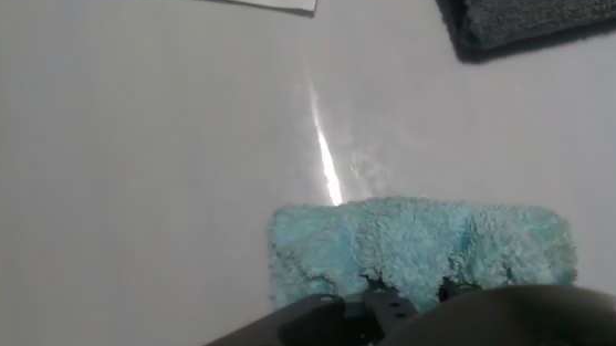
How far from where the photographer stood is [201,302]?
0.776 ft

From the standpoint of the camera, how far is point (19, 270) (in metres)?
0.241

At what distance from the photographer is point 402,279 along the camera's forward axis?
152 millimetres

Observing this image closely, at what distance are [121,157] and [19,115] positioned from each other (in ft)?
0.184

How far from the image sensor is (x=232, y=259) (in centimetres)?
23.9

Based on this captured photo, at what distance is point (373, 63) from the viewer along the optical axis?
0.252m

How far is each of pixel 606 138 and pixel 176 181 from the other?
0.211 meters

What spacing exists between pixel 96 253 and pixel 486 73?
0.209m

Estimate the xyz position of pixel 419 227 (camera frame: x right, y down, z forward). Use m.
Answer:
(0.036, 0.017, 0.160)

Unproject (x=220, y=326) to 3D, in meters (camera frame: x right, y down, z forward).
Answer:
(-0.041, 0.071, 0.234)

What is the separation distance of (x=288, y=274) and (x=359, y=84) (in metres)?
0.120

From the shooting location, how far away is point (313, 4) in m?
0.254

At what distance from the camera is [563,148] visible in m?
0.242

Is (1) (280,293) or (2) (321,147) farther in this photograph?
(2) (321,147)

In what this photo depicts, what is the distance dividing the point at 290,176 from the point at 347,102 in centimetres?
4.7

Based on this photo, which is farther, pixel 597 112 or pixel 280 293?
pixel 597 112

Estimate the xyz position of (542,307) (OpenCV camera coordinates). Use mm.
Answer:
(43, 25, 92)

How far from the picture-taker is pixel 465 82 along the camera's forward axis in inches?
9.79

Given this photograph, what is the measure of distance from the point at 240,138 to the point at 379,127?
6.9 centimetres

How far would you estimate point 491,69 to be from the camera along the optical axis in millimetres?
249
